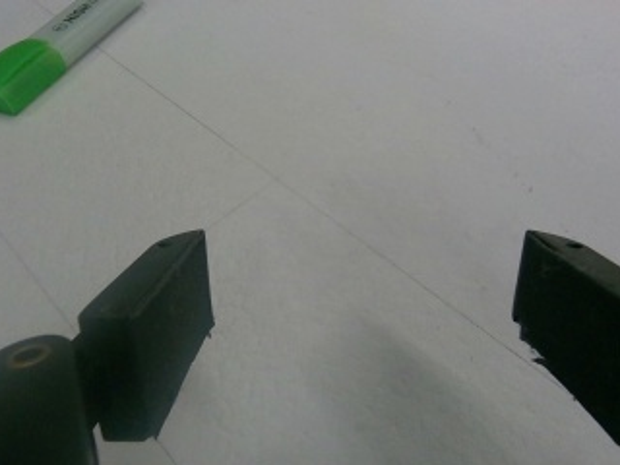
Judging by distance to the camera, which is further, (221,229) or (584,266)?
(221,229)

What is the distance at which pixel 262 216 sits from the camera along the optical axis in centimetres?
17.0

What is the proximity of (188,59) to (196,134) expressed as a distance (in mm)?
64

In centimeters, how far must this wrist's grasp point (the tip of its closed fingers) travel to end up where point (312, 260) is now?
4.7

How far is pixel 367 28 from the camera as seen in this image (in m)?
0.255

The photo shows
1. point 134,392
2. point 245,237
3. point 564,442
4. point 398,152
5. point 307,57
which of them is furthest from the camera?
point 307,57

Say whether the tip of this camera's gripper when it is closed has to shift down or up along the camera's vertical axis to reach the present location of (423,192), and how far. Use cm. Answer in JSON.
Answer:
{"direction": "up", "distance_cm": 2.3}

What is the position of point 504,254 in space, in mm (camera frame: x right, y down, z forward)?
(75, 9, 160)

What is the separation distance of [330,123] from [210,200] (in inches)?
2.77

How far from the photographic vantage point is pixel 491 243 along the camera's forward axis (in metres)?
0.163

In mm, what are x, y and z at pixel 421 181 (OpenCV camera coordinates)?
(48, -22, 181)

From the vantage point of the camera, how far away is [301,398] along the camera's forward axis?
0.423 feet

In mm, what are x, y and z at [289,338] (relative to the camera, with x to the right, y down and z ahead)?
(-7, 35, 140)

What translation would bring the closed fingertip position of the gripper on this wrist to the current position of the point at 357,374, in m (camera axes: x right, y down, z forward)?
(0.002, 0.039, 0.021)

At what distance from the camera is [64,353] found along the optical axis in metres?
0.063

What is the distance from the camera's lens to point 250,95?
8.47 inches

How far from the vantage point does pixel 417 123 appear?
0.667 ft

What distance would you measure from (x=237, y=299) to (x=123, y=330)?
8.4 centimetres

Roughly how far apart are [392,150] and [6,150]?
17.3 cm

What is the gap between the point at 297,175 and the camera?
0.183m

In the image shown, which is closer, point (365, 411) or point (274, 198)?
point (365, 411)

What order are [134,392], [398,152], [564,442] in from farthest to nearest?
[398,152] > [564,442] > [134,392]

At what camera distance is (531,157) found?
0.626ft

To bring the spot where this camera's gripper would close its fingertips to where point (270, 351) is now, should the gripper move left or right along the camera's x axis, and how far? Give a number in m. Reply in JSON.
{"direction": "left", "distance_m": 0.026}

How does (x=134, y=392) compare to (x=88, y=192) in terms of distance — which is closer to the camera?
(x=134, y=392)

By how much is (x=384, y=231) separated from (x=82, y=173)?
13.1cm

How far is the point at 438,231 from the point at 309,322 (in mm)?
64
